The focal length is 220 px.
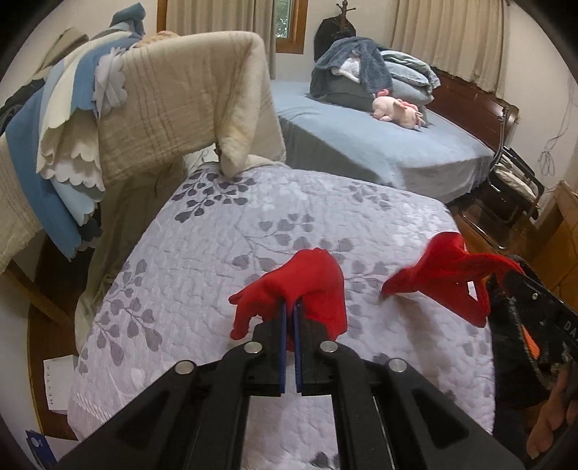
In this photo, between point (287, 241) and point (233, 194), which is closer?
point (287, 241)

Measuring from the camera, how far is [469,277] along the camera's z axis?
15.5cm

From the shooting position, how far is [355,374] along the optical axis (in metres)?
0.062

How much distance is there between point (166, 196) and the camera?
1.141 metres

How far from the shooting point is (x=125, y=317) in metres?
0.216

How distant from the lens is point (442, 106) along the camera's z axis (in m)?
1.601

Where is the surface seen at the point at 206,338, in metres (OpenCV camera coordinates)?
(-0.092, 0.102, 0.218)

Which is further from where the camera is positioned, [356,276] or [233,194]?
[233,194]

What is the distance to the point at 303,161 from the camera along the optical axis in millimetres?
892

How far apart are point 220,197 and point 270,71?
243.2 centimetres

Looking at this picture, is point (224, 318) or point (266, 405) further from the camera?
point (224, 318)

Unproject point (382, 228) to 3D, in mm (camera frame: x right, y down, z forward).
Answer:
(157, -30, 350)

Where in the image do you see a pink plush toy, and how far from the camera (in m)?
(397, 107), 0.928 m

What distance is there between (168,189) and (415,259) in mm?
1331

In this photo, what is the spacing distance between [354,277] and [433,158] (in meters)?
0.832

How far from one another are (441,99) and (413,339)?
2.656 metres

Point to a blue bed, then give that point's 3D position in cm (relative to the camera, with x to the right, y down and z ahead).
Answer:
(379, 144), at (32.9, -36.9, 69.3)

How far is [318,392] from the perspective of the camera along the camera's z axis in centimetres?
6.6

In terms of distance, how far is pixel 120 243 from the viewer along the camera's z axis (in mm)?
887
